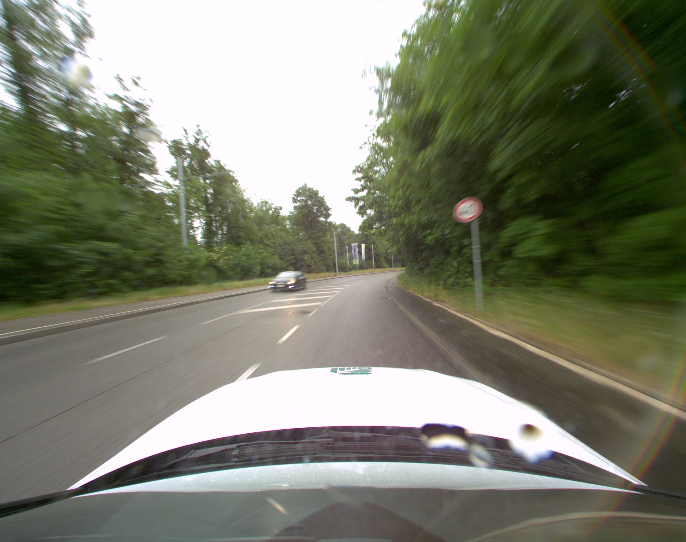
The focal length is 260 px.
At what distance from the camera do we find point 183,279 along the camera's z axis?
18.6 metres

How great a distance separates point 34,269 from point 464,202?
1762 centimetres

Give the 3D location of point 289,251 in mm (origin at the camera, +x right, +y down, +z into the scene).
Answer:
(-9165, -2798, 40301)

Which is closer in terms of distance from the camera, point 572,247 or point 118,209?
point 572,247

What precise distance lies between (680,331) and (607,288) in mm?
1883

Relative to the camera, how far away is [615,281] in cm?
448

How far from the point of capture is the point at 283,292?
18227 mm

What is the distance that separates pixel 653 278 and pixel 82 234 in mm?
20637

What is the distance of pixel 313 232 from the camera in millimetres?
51313

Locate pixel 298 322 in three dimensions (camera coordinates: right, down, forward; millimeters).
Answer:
(-1416, 1517, 7434)

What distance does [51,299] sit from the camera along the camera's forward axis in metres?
11.0

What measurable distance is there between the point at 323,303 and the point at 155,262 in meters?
13.4

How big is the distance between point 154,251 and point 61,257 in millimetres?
4316

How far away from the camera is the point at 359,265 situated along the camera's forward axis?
73.9 meters

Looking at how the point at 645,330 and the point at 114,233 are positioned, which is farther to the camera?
the point at 114,233

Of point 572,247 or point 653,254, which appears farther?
point 572,247

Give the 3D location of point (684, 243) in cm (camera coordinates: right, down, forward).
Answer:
(450, -34, 343)

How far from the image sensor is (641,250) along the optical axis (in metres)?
4.27

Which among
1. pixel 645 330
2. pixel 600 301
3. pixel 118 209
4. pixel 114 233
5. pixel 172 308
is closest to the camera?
pixel 645 330

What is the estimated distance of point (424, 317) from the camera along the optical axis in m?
7.38

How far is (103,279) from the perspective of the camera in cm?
1265

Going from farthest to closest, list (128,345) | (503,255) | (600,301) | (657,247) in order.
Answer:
(503,255), (128,345), (600,301), (657,247)

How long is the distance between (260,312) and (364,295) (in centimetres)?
711
